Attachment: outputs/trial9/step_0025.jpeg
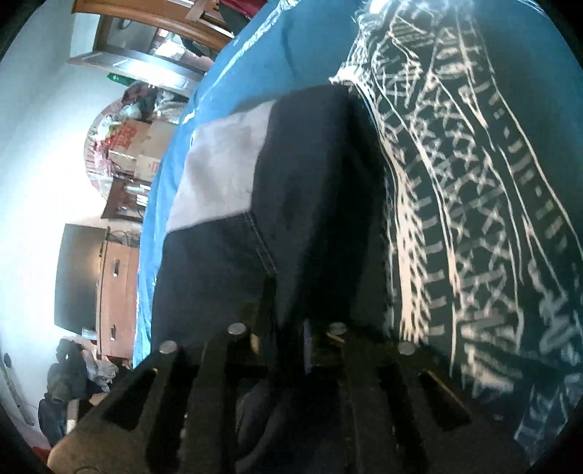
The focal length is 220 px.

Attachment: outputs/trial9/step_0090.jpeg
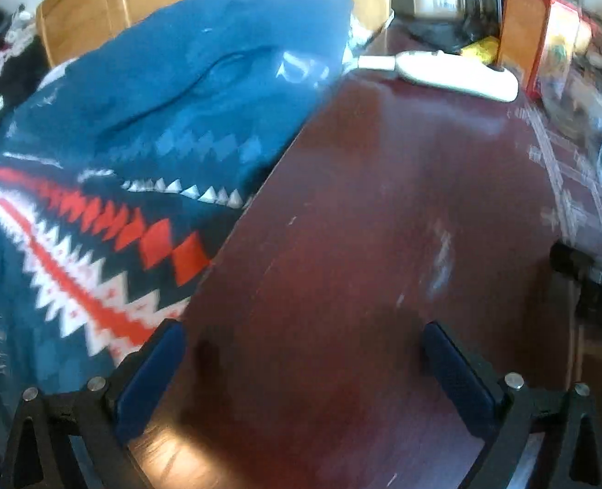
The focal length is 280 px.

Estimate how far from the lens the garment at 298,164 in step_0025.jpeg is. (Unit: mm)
120
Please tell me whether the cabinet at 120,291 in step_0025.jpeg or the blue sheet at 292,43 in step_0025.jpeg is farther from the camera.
cabinet
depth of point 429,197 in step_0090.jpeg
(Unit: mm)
145
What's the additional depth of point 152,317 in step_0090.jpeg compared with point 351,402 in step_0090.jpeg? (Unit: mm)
62
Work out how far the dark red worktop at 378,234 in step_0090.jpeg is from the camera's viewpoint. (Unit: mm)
133
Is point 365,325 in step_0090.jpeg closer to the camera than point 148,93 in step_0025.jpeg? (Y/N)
Y
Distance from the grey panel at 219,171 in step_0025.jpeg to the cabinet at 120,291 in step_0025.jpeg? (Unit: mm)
1583
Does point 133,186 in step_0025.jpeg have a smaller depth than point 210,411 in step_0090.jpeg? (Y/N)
N
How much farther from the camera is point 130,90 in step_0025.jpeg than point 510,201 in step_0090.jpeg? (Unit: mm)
1463
